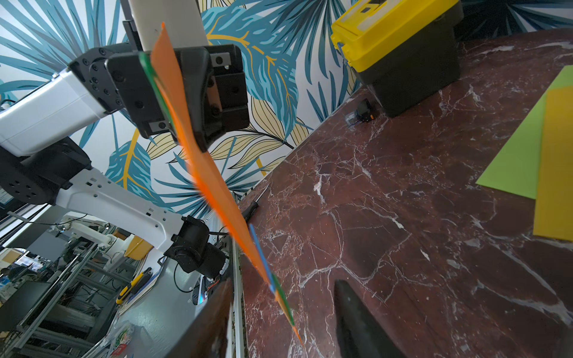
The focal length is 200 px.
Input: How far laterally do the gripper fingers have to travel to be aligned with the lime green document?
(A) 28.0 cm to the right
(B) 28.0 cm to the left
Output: (A) 28.0 cm to the right
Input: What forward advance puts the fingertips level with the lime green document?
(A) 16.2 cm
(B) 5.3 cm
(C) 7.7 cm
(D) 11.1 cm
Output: (A) 16.2 cm
